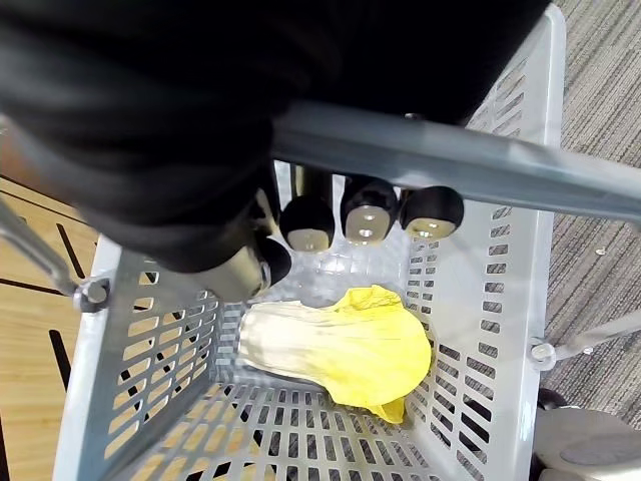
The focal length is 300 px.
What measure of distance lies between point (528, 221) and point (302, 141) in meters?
0.17

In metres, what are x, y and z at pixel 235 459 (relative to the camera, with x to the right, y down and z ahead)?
(-0.054, 0.145, 0.212)

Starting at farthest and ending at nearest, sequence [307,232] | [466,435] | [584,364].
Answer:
[584,364], [466,435], [307,232]

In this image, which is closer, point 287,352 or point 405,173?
point 405,173

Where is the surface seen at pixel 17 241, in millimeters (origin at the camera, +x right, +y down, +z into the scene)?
(-108, -4, 110)

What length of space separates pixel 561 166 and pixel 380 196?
0.04 meters

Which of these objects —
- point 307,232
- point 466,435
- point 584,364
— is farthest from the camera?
point 584,364

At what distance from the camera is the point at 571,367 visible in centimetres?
54.0

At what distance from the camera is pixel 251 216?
0.241ft

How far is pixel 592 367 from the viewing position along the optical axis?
0.53 m

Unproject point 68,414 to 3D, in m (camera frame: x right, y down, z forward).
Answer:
(-0.114, 0.076, 0.141)

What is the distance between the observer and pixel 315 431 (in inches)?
10.05

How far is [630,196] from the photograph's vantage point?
0.250 ft

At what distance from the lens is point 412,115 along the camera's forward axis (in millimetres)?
70

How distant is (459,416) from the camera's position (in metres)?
0.22

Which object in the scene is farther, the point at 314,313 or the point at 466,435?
the point at 314,313

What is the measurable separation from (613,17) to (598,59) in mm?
117

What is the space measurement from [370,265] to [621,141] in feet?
2.17

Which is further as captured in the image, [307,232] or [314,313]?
[314,313]

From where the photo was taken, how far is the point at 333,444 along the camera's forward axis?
0.803 ft

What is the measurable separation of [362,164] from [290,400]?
0.28 meters

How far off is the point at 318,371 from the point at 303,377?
0.02 meters

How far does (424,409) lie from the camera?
0.26m
